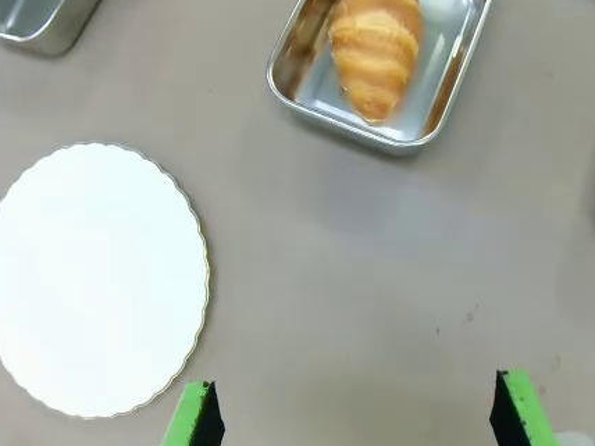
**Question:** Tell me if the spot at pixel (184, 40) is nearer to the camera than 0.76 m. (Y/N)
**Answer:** Y

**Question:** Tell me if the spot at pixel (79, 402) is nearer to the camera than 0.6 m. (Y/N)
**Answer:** Y

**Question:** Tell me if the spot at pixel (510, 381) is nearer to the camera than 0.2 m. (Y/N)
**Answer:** Y

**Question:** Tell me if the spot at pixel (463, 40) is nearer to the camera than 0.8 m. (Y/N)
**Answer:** Y

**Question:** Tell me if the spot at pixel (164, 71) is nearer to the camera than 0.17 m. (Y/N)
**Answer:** N

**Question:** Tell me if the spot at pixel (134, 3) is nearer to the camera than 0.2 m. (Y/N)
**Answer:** N

